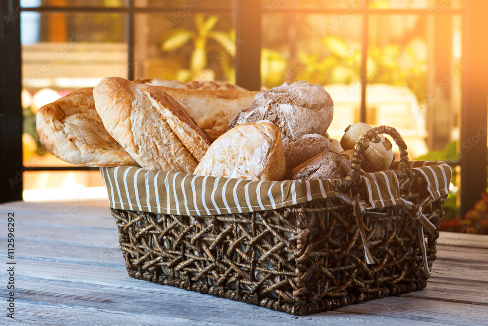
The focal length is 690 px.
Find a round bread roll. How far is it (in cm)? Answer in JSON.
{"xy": [291, 109], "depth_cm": 83.4}
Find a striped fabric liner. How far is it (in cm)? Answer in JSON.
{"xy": [244, 191], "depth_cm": 65.6}
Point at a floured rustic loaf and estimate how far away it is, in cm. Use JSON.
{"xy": [150, 125], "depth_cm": 78.9}
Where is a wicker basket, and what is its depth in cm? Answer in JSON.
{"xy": [296, 246], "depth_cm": 64.7}
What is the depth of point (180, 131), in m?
0.796
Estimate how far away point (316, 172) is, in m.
0.691
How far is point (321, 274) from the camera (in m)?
0.670
